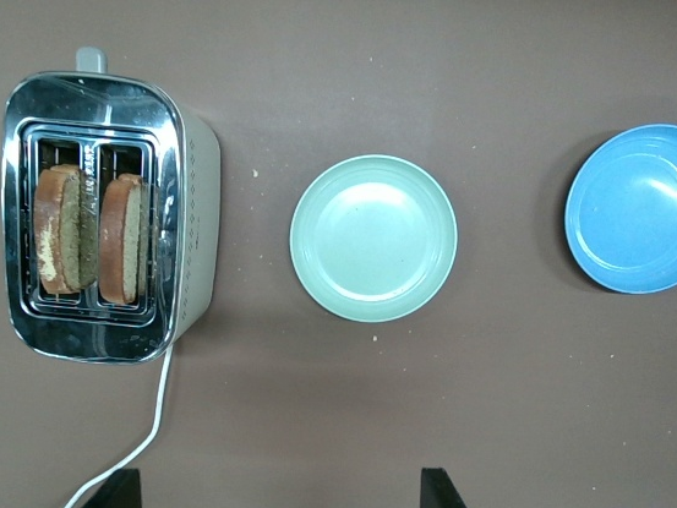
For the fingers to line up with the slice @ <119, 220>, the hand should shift 139mm to the left.
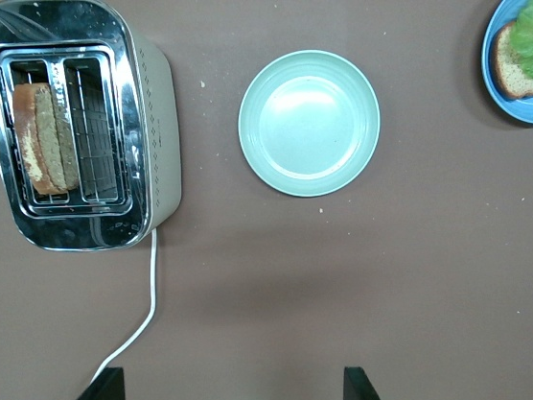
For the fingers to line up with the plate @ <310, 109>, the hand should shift 83mm to the right.
